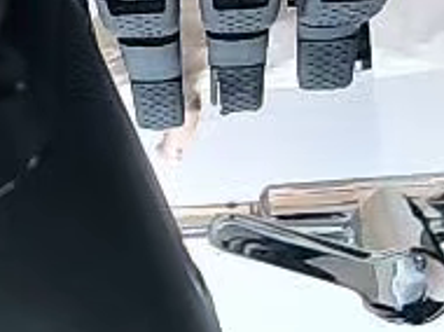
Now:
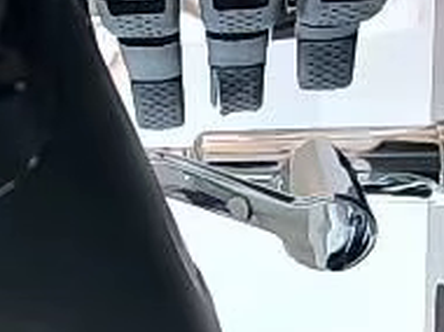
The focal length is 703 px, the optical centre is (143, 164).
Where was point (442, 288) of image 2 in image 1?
out of view
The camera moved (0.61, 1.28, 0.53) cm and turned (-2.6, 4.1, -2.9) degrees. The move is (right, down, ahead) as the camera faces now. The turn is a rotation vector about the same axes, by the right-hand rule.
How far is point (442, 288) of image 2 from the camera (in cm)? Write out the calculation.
Match in image 1: out of view, so can't triangulate
Depth ≈ 37.0 cm
